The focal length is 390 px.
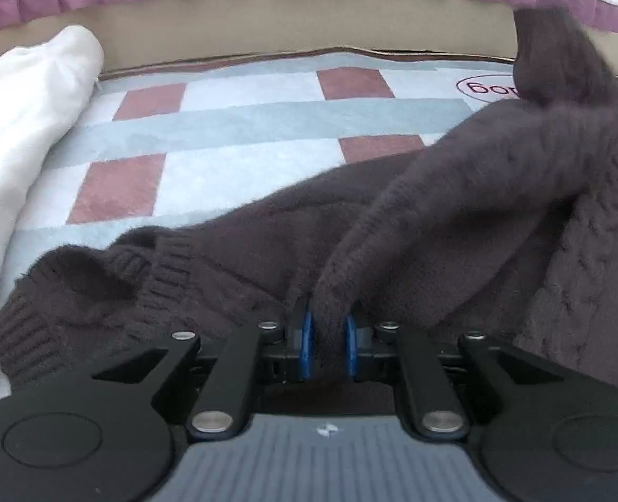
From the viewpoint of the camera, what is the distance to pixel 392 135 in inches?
12.12

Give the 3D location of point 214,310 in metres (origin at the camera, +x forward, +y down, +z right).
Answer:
(0.158, 0.025, -0.039)

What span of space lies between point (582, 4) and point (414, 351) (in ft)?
1.914

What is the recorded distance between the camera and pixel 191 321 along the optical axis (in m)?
0.155

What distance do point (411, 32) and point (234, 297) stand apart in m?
0.402

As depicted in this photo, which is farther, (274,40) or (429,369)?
(274,40)

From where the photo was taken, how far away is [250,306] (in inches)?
6.23

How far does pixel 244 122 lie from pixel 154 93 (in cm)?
12.1

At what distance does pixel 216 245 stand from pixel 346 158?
0.153 m

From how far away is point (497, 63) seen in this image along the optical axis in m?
0.426

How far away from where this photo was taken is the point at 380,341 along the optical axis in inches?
4.16

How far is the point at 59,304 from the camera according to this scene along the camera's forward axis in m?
0.161

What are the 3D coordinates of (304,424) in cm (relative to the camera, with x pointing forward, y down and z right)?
(6.4, 3.0, -0.1)

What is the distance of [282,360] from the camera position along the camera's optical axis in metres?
0.098

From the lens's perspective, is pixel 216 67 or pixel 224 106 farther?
pixel 216 67

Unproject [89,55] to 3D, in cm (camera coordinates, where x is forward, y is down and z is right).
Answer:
(33.0, -20.1, -23.6)

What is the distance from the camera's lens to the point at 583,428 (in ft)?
0.168

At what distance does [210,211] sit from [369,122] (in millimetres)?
159

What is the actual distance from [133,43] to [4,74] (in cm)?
15.9

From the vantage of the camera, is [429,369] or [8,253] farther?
[8,253]

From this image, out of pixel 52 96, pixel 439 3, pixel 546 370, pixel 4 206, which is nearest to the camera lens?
pixel 546 370

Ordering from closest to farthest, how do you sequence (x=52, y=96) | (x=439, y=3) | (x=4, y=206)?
(x=4, y=206) < (x=52, y=96) < (x=439, y=3)

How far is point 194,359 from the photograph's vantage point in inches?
3.60
